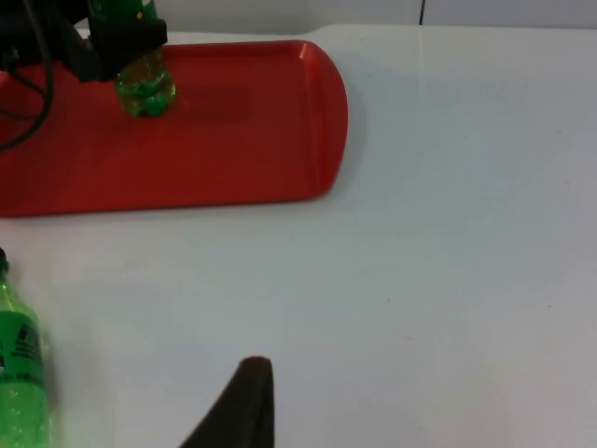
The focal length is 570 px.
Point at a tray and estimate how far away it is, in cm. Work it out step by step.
Location: (225, 150)
Edge pixels: (34, 134), (348, 116)
Span in the image = sqrt((348 - 34)^2 + (134 - 116)^2) = 315 px
Real span: about 32.9 cm
Distance = focal length * real span / span in the image = 570 * 32.9 / 315 = 59.5 cm
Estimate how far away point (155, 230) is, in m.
0.52
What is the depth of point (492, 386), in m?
0.41
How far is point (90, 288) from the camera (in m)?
0.48
